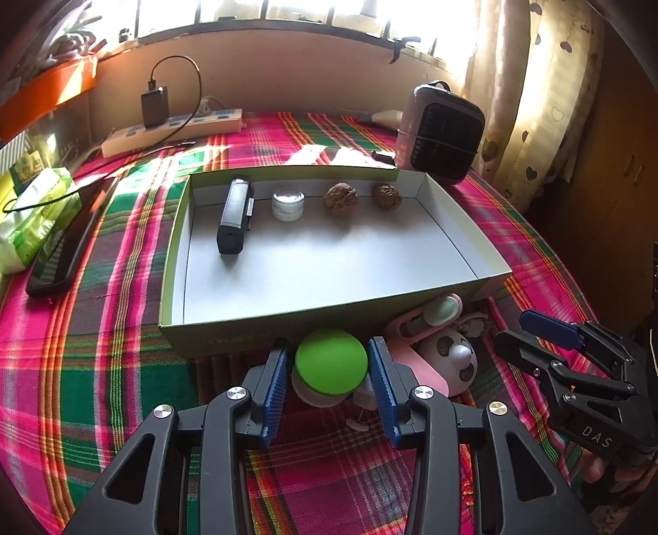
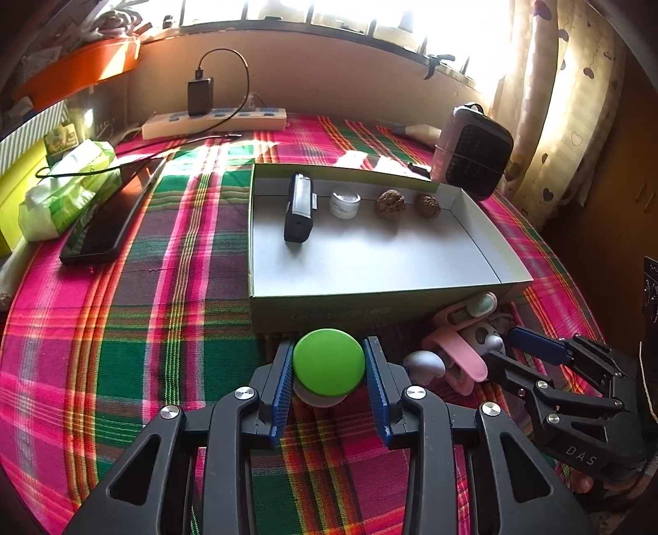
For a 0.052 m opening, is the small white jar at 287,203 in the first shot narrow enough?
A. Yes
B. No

A.

